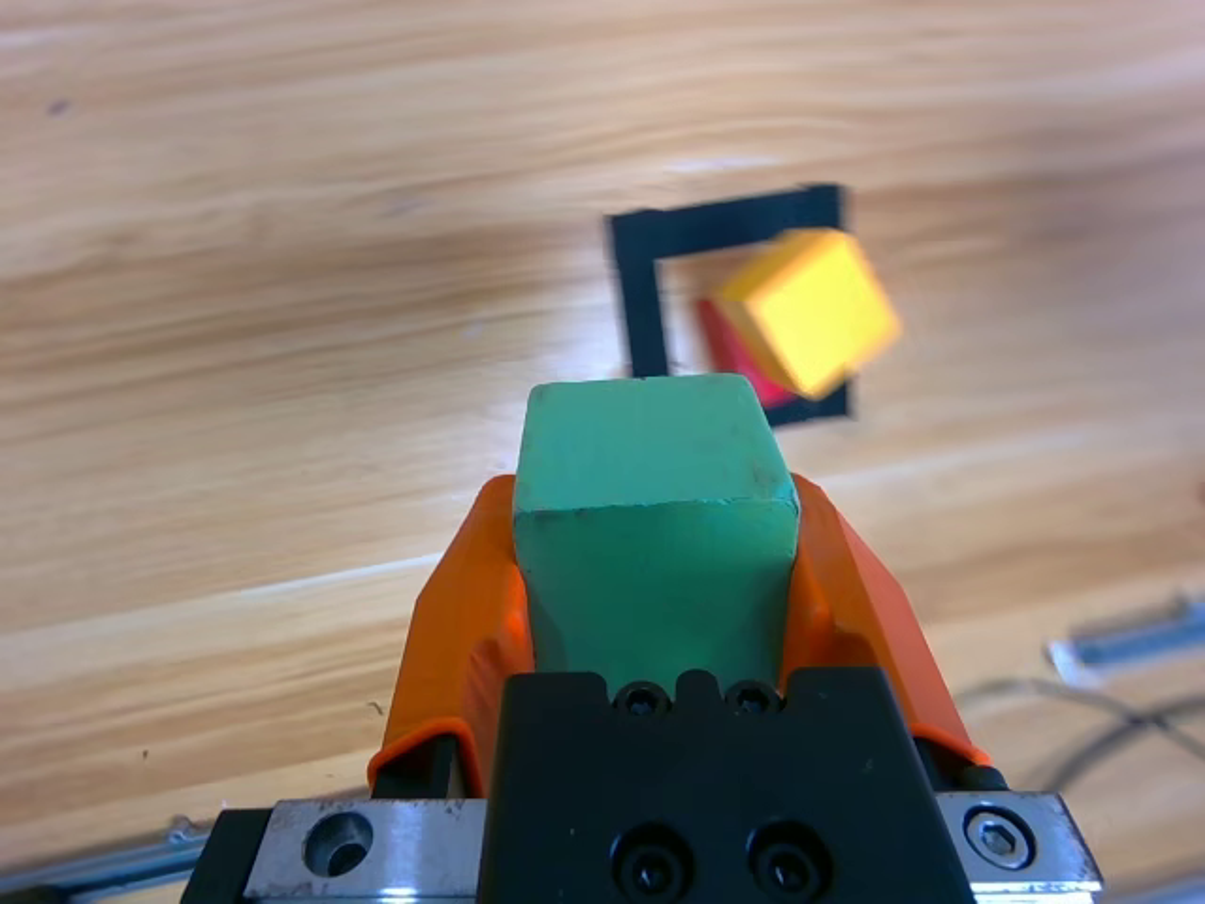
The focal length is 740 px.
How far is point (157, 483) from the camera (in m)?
0.300
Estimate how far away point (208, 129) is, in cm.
26.7
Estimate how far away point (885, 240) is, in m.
0.317
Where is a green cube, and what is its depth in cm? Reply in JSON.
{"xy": [654, 518], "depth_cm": 11.2}
